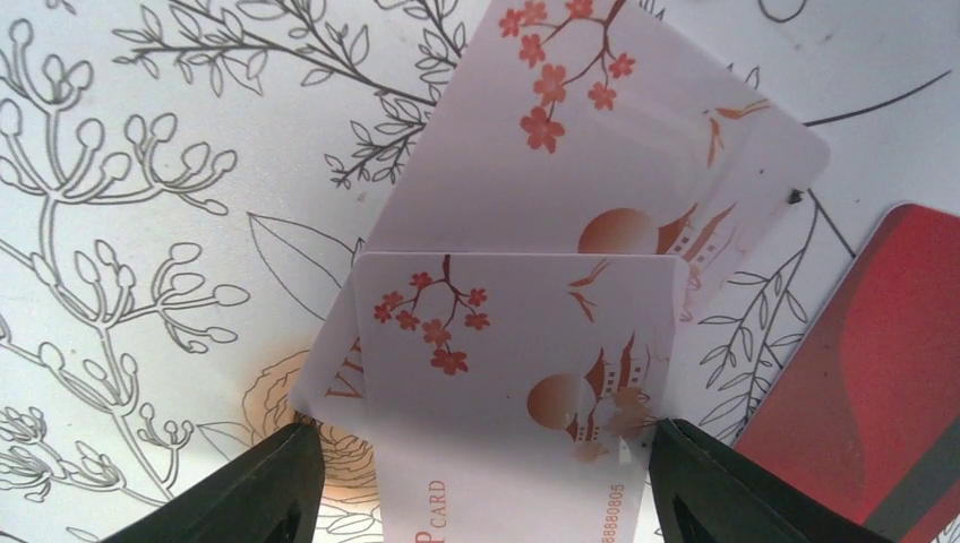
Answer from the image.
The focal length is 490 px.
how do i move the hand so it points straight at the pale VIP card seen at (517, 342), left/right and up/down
0.004 metres to the right and 0.025 metres up should do it.

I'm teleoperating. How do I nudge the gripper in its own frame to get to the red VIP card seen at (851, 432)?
It's 0.069 metres to the right, 0.004 metres up and 0.001 metres forward.

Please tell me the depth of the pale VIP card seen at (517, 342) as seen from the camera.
Around 0.085 metres.

